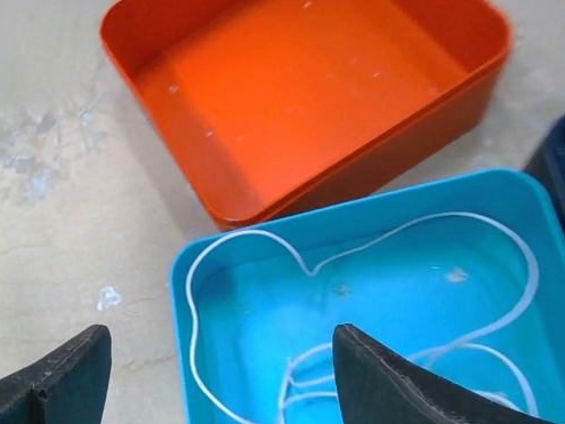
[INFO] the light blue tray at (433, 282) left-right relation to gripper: Right.
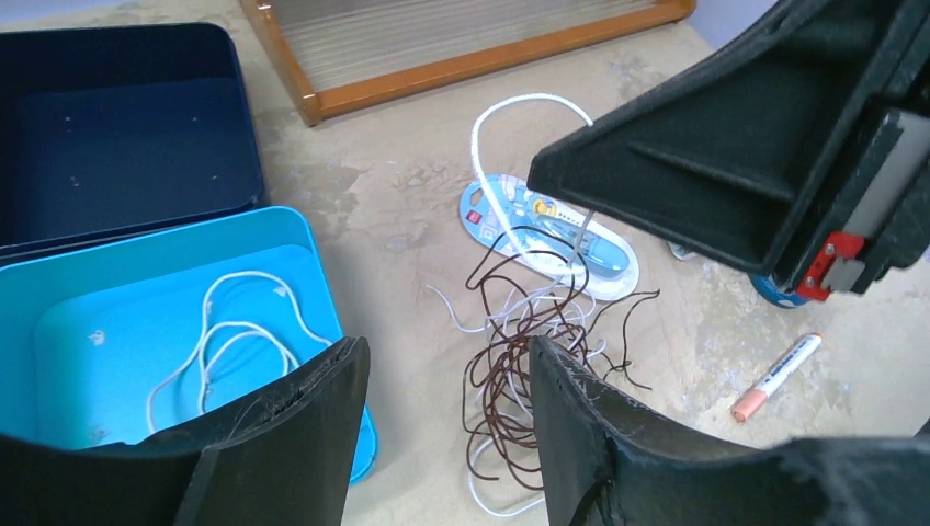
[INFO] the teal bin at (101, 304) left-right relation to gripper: Left.
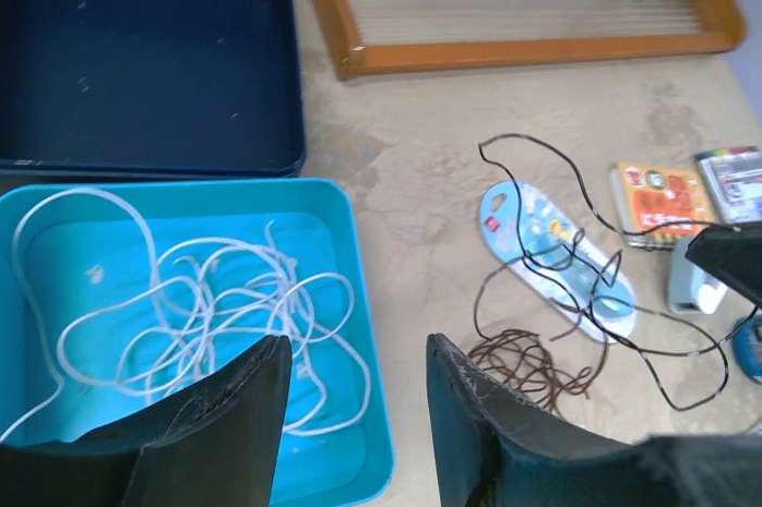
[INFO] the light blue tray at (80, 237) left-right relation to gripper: Left.
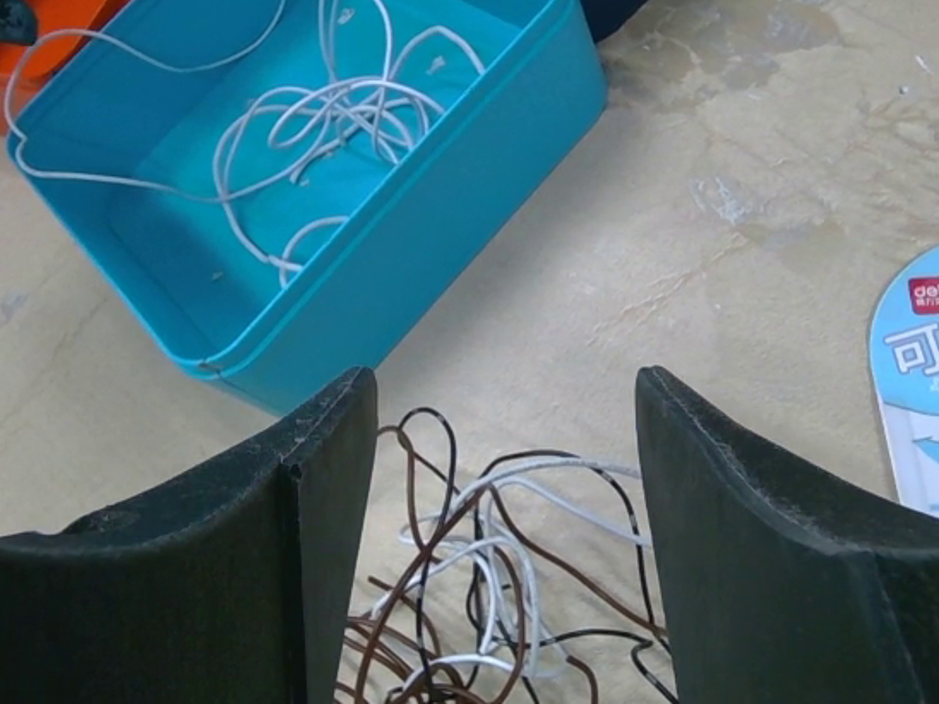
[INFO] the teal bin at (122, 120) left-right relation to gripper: Left.
